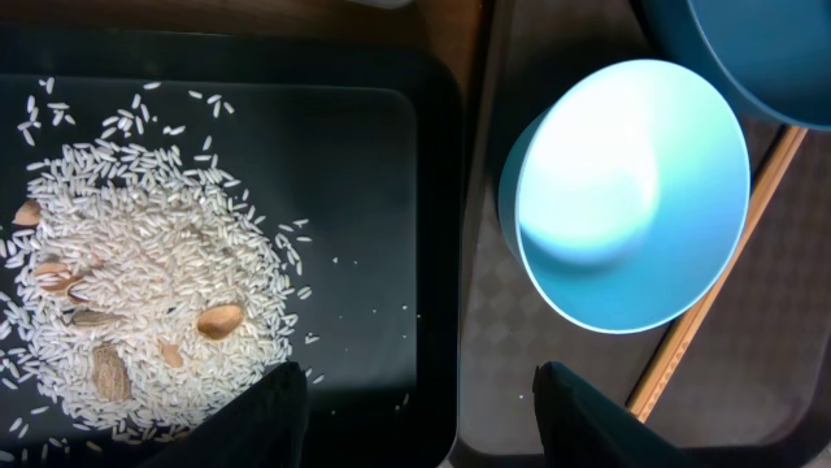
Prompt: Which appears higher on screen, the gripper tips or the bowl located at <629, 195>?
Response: The bowl located at <629, 195> is higher in the frame.

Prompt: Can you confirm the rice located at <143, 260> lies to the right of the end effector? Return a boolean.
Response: False

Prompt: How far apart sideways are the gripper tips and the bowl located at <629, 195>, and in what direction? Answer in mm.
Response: About 117 mm to the right.

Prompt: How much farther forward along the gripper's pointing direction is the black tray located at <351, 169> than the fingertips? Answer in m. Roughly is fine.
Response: 0.12 m.

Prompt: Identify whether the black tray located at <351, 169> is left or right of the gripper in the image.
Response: Should be left.

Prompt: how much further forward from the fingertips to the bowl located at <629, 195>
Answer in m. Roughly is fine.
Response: 0.15 m in the pointing direction.

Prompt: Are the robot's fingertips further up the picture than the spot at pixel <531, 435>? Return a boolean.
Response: True.

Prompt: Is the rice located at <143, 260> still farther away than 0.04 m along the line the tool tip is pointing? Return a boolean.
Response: True

